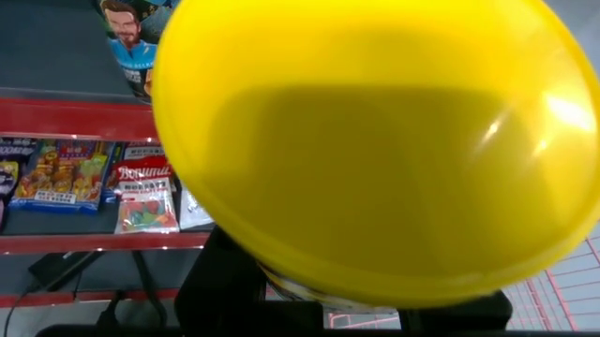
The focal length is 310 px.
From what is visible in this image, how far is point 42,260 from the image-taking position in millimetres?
915

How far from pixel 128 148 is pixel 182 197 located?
187mm

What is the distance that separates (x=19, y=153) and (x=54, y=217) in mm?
183

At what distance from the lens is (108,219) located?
654 millimetres

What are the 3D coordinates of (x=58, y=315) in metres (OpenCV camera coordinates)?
(-0.723, 0.440, 0.932)

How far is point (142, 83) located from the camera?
28.5 cm

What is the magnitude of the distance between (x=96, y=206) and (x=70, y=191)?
62mm

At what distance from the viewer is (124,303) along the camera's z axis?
3.170 feet

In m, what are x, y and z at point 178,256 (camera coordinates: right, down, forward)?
(-0.398, 0.289, 1.022)

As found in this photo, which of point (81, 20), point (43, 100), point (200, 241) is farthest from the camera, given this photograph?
point (200, 241)

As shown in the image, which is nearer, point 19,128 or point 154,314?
point 19,128

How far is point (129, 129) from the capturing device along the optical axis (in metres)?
0.32

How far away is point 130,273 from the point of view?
973 mm

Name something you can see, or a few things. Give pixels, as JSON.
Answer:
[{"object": "yellow-lidded can", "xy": [376, 140]}]

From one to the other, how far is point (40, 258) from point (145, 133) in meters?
0.90

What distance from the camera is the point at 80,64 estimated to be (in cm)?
32.8

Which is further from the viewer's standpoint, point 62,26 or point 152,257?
point 152,257

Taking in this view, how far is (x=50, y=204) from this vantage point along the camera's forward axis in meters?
0.63
